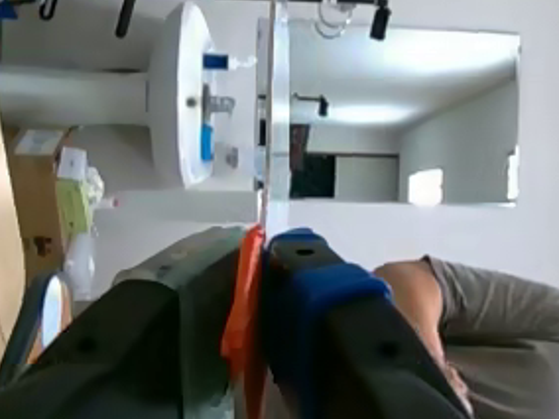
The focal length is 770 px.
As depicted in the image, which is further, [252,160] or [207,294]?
[252,160]

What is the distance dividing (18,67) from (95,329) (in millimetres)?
2409

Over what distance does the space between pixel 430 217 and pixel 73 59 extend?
1230mm

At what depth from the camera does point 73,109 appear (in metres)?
2.334

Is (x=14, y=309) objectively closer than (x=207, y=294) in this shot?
No

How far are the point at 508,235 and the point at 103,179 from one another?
1.306 m

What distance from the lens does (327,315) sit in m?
0.098

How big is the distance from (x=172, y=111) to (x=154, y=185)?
285mm

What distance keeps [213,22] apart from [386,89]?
71.8 centimetres

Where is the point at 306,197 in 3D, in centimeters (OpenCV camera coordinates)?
(9.4, -3.9, 264.4)

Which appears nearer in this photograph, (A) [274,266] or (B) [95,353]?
(B) [95,353]

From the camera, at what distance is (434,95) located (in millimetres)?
2835

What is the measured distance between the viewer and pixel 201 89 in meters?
2.418

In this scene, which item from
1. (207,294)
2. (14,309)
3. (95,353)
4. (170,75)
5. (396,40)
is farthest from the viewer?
(396,40)

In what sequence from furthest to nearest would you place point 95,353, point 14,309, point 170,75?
point 170,75 → point 14,309 → point 95,353

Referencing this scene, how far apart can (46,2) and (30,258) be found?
2.576 feet

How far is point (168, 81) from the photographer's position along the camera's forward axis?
7.253 feet

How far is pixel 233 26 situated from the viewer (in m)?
2.509

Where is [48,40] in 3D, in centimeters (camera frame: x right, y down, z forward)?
(-70.8, -51.9, 243.3)

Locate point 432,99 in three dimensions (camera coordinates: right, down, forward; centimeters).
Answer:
(56.9, -40.9, 285.3)

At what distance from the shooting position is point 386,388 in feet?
0.264

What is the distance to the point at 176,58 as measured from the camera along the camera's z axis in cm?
218.8

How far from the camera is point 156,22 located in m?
2.424
